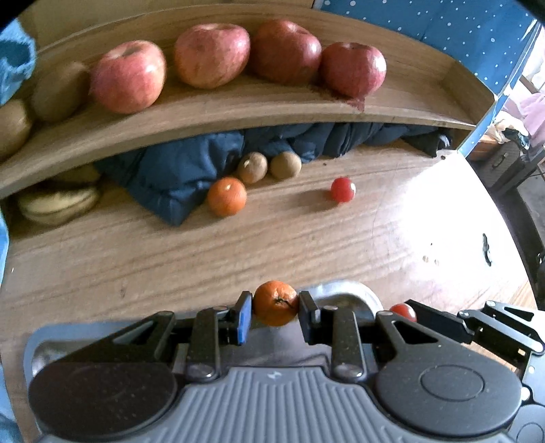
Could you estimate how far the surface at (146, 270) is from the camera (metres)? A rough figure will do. The depth is 0.18 m.
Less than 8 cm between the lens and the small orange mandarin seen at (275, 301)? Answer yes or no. No.
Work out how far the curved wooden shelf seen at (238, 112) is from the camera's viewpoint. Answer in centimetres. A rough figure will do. Somewhere near 18 cm.
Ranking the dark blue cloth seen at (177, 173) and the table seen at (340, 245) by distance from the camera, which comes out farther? The table is further.
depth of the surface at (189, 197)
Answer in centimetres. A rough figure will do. Estimated at 20 cm.
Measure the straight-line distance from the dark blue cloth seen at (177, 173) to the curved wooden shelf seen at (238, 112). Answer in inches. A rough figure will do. I'd say 3 in.
